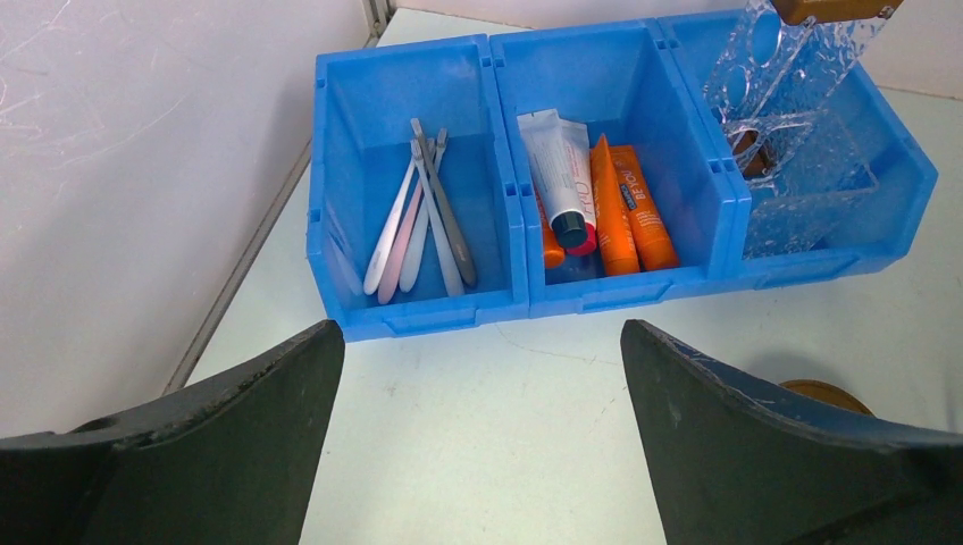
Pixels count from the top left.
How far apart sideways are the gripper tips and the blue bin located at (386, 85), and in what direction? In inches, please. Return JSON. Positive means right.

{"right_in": -3.6}

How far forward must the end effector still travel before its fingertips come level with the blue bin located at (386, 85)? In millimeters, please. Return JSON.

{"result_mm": 351}

